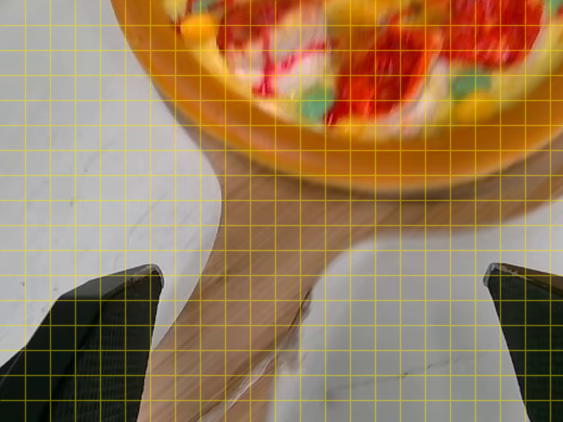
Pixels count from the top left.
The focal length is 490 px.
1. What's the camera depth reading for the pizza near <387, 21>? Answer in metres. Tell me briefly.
Around 0.148 meters.
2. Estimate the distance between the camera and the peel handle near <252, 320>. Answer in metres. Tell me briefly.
0.145 meters from the camera.
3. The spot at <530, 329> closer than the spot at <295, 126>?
Yes
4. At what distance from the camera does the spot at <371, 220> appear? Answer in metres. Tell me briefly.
0.153 meters.
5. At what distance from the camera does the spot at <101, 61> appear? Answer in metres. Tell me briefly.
About 0.172 meters.
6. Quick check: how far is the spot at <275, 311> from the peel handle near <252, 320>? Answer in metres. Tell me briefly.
Estimated: 0.007 meters.
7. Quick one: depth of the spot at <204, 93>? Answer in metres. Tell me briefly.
0.145 meters.
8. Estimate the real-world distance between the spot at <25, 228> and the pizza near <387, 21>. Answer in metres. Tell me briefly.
Roughly 0.131 meters in a straight line.
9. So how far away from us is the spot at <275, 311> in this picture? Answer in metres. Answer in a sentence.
It's 0.145 meters away.
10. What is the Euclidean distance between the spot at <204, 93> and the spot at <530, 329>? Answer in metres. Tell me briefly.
Straight line: 0.106 meters.
